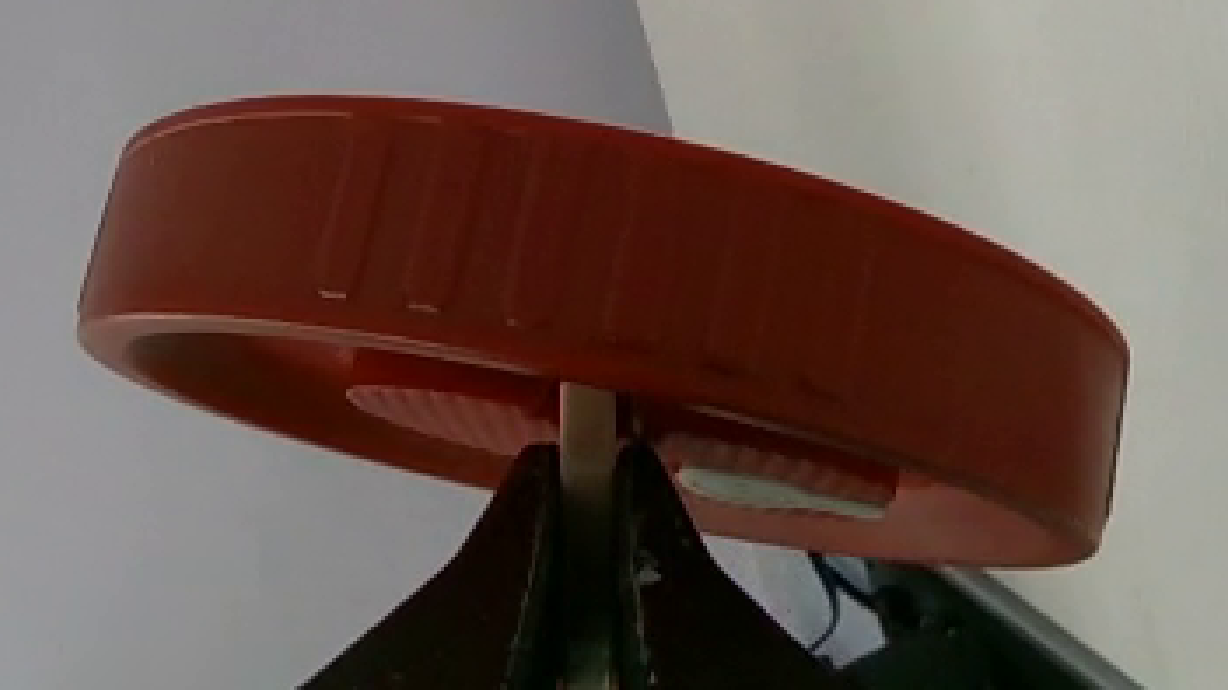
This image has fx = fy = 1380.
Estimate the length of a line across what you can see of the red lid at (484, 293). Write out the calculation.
True span: about 10.1 cm
Edges: (105, 219), (1117, 419)
Span in the image = sqrt((1117 - 105)^2 + (419 - 219)^2) = 1032 px
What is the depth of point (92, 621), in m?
0.800
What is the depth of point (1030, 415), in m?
0.122
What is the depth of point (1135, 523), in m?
0.469
